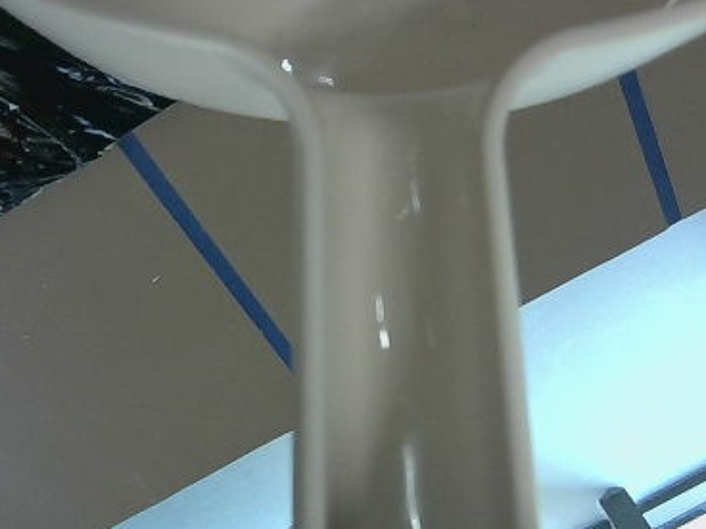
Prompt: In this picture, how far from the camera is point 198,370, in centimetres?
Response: Depth: 51.4 cm.

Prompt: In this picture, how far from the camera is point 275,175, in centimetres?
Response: Depth: 46.3 cm.

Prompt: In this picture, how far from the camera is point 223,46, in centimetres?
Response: Depth: 13.0 cm.

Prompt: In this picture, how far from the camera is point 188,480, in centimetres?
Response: Depth: 55.5 cm.

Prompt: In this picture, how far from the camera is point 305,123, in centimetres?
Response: Depth: 13.6 cm.

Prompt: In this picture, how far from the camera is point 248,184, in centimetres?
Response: Depth: 46.0 cm.

